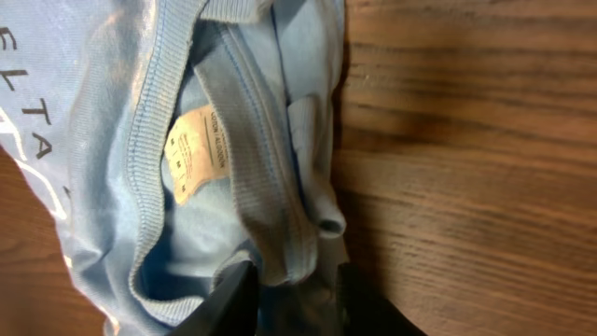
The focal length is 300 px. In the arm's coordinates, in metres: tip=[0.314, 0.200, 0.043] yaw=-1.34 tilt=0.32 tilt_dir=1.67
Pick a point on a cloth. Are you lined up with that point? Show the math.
Cloth: at (113, 64)
Spot straight below the gripper: (311, 243)
Gap right in the image ≈ -0.088 m
Gap up in the image ≈ 0.060 m
Image right, in the arm's axes = (cos(yaw), sin(yaw)) = (cos(-1.34), sin(-1.34)) = (0.229, -0.973)
Image up, in the arm's axes = (-sin(yaw), cos(yaw)) = (0.973, 0.229)
Move = gap right × image right + gap up × image up = -0.088 × (0.229, -0.973) + 0.060 × (0.973, 0.229) = (0.038, 0.099) m
Target = tip + move = (0.314, 0.200) + (0.038, 0.099) = (0.352, 0.299) m
Length of the move = √(0.038² + 0.099²) = 0.106 m
Lined up (within 0.02 m)? 0.106 ≥ 0.02, so no
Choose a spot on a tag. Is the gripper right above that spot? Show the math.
Tag: at (196, 150)
Spot straight below the gripper: (311, 243)
Gap right in the image ≈ -0.045 m
Gap up in the image ≈ 0.030 m
Image right, in the arm's axes = (cos(yaw), sin(yaw)) = (cos(-1.34), sin(-1.34)) = (0.229, -0.973)
Image up, in the arm's axes = (-sin(yaw), cos(yaw)) = (0.973, 0.229)
Move = gap right × image right + gap up × image up = -0.045 × (0.229, -0.973) + 0.030 × (0.973, 0.229) = (0.019, 0.051) m
Target = tip + move = (0.314, 0.200) + (0.019, 0.051) = (0.333, 0.251) m
Length of the move = √(0.019² + 0.051²) = 0.054 m
Lined up (within 0.02 m)? 0.054 ≥ 0.02, so no
